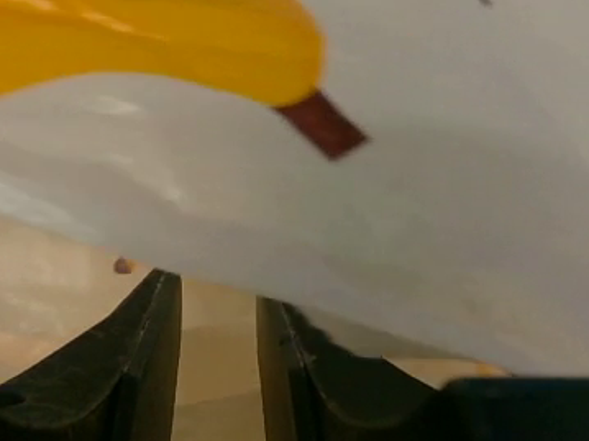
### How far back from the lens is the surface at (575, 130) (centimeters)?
Roughly 24 centimeters.

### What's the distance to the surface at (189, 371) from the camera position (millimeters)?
About 190 millimeters from the camera.

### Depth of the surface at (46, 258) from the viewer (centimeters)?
20 centimeters from the camera.

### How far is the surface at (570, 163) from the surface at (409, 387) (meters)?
I get 0.18 meters.

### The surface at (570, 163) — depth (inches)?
That's 9 inches.

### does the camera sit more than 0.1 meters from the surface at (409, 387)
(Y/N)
N

